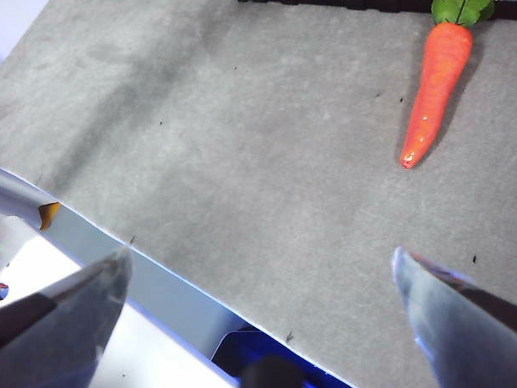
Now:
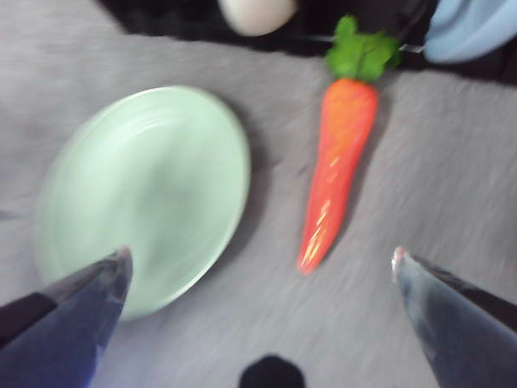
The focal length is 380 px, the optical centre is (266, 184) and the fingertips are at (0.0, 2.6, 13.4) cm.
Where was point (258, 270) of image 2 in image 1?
[362, 171]
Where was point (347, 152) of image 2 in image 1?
[446, 78]
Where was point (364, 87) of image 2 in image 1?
[462, 29]
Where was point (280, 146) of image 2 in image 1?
[383, 81]
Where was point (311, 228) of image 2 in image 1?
[411, 136]
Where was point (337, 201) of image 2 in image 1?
[435, 117]
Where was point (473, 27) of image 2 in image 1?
out of view
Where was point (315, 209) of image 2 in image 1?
[416, 122]
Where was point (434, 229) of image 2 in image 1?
[515, 142]
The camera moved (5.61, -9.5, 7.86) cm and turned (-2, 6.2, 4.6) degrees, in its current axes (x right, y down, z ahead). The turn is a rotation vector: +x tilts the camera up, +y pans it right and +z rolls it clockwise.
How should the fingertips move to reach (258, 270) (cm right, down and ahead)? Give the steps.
Match in image 1: (362, 171)
Lens distortion: small
Corrected for the turn = (362, 171) rotated by (2, -6.2, -4.6) degrees = (318, 152)
Disparity in y = 152 - 270 = -118 px
Pixels from centre = 152 - 184 = -32 px
Depth = (focal length * move down - pixels from centre * move ahead) / disparity = (380 * (-9.5) - (-32) * 7.86) / (-118) = (-3610 - (-251.52)) / (-118) = -3358.48 / (-118) = 28.5 cm
Right of the camera = (x - centre x) * depth / focal length = (258 - 266) * 28.5 / 380 = -0.6 cm
Down from the camera = (y - centre y) * depth / focal length = (270 - 184) * 28.5 / 380 = 6.5 cm
Offset = (right, down, depth) - fingertips = (-0.6, 6.5, 28.5) - (0.0, 2.6, 13.4) = (-0.6, 3.9, 15.1) cm
Between the fingers? no
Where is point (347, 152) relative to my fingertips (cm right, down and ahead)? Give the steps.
Match in image 1: (446, 78)
Lens distortion: small
Corrected for the turn = (446, 78) rotated by (2, -6.2, -4.6) degrees = (390, 56)
Disparity in y = 56 - 152 = -96 px
Pixels from centre = 56 - 184 = -128 px
Depth = (focal length * move down - pixels from centre * move ahead) / disparity = (380 * (-9.5) - (-128) * 7.86) / (-96) = (-3610 - (-1006.08)) / (-96) = -2603.92 / (-96) = 27.1 cm
Right of the camera = (x - centre x) * depth / focal length = (347 - 266) * 27.1 / 380 = 5.8 cm
Down from the camera = (y - centre y) * depth / focal length = (152 - 184) * 27.1 / 380 = -2.3 cm
Offset = (right, down, depth) - fingertips = (5.8, -2.3, 27.1) - (0.0, 2.6, 13.4) = (5.8, -4.9, 13.7) cm
Between the fingers? no
